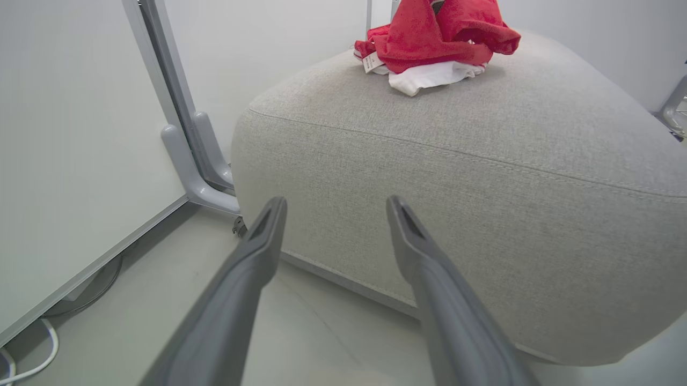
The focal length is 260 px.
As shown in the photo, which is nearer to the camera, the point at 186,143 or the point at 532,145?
the point at 532,145

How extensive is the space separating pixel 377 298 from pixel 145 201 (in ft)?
1.608

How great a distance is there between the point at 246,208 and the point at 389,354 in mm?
324

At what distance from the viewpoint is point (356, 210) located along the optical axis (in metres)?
0.303

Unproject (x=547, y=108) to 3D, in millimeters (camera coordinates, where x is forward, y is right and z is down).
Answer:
(265, 209, -79)

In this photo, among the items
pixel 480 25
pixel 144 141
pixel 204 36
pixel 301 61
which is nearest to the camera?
pixel 480 25

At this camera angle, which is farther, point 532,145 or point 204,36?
point 204,36

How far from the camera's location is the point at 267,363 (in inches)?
15.81

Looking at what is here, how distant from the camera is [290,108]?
1.086 feet

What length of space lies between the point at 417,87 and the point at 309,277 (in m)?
0.404

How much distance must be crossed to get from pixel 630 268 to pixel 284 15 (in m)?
0.898

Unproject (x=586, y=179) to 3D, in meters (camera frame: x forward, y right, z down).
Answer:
(0.213, 0.202, -0.004)

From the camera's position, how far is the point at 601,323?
9.32 inches

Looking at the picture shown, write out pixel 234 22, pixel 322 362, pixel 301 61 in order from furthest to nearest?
pixel 301 61 → pixel 234 22 → pixel 322 362

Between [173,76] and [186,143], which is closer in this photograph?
[173,76]

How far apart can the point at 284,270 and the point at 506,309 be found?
39.5 cm

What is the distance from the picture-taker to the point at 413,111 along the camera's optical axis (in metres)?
0.282

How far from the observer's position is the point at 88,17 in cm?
36.7

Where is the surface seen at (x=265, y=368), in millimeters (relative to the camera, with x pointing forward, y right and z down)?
(397, -121, 283)

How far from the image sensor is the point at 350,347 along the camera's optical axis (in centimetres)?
42.1

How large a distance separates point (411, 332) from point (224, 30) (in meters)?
0.737

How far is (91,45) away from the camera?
1.246 feet

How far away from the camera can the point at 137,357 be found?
40.3 centimetres
